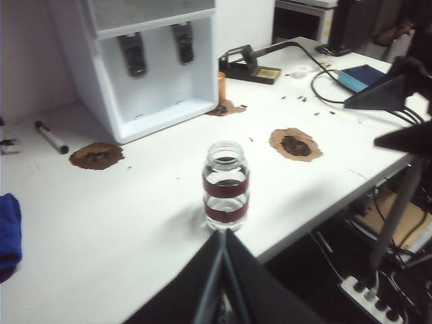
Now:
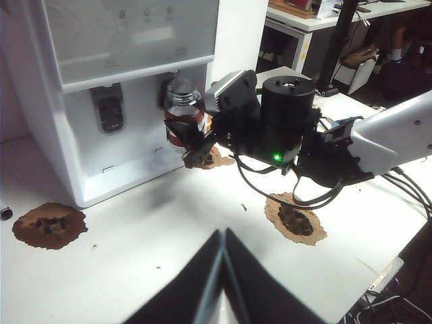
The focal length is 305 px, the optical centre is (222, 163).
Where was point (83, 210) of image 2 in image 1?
[121, 146]
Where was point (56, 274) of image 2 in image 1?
[101, 184]
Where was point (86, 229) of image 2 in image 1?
[123, 158]
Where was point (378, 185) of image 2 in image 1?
[379, 118]
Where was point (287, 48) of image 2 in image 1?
[309, 28]
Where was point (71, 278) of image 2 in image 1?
[113, 186]
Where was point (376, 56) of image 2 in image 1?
[412, 31]
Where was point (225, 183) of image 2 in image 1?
[236, 124]
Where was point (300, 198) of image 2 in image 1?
[302, 131]
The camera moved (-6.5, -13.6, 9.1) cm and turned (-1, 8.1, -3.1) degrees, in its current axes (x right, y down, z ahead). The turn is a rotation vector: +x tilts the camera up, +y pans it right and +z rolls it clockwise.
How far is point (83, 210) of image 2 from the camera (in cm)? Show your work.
In image 1: (121, 146)
Lens distortion: small
Corrected for the turn = (121, 146) rotated by (1, -8.1, 3.1) degrees = (72, 132)
Disparity in y = 132 − 210 = -78 px
Pixels from centre = 132 − 163 = -31 px
Depth = (focal length × move down − pixels from centre × move ahead) / disparity = (305 × (-13.6) − (-31) × 9.1) / (-78) = (-4148 − (-282.1)) / (-78) = -3865.9 / (-78) = 49.6 cm
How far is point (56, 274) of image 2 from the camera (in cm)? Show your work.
In image 1: (101, 184)
Lens distortion: small
Corrected for the turn = (101, 184) rotated by (1, -8.1, 3.1) degrees = (47, 172)
Disparity in y = 172 − 274 = -102 px
Pixels from centre = 172 − 163 = 9 px
Depth = (focal length × move down − pixels from centre × move ahead) / disparity = (305 × (-13.6) − 9 × 9.1) / (-102) = (-4148 − 81.9) / (-102) = -4229.9 / (-102) = 41.5 cm
